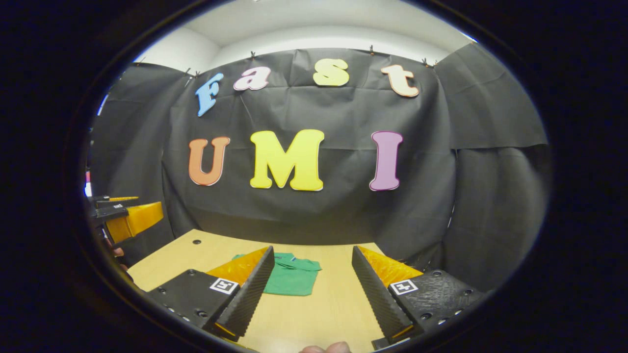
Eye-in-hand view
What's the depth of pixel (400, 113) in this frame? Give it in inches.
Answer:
25.8 in
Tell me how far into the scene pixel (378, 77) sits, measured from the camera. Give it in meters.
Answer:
0.669 m
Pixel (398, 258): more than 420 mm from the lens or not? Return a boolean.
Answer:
true
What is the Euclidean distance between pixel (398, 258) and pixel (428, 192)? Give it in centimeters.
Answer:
43.9 cm
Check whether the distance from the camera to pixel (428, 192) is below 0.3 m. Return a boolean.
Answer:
false
